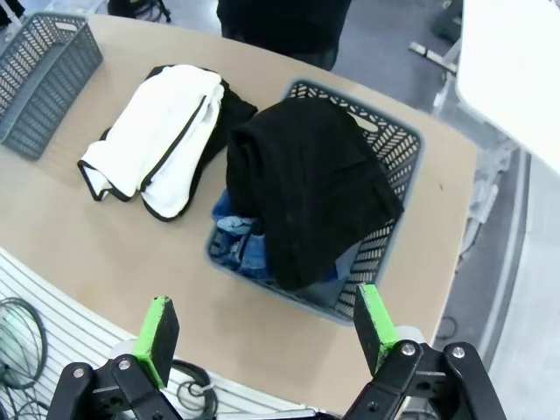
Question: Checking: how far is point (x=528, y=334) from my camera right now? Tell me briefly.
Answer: About 112.2 centimeters.

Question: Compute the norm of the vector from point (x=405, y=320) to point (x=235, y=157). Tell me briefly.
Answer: Just about 40.2 centimeters.

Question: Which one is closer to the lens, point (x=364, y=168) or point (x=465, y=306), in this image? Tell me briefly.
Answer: Point (x=364, y=168), by the look of it.

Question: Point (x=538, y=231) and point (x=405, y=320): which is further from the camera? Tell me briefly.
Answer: I think point (x=538, y=231).

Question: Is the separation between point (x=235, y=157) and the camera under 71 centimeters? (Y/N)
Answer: Y.

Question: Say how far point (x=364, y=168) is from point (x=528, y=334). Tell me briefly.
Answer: It comes to 143.9 centimeters.

